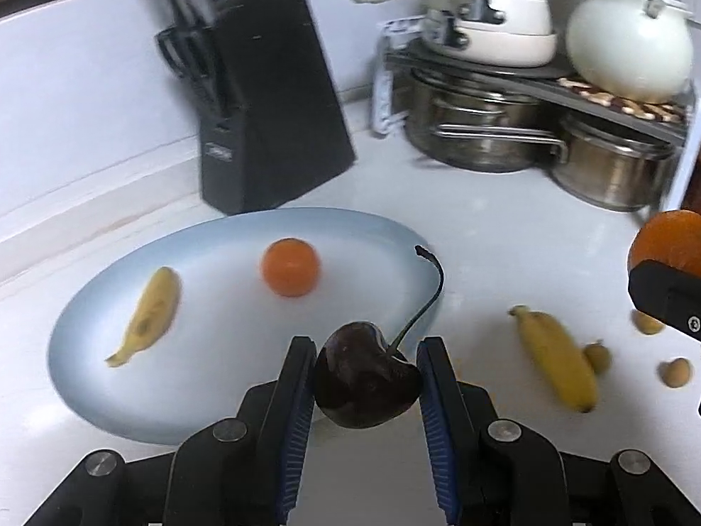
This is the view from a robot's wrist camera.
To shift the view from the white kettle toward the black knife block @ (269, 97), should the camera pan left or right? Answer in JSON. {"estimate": "left"}
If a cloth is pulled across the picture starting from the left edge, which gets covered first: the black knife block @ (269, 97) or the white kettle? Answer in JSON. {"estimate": "the black knife block"}
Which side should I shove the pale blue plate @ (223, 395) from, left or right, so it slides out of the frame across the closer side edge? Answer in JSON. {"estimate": "right"}
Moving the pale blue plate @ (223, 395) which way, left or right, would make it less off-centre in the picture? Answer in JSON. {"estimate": "right"}
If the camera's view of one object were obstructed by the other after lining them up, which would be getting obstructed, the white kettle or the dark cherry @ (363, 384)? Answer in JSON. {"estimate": "the white kettle"}
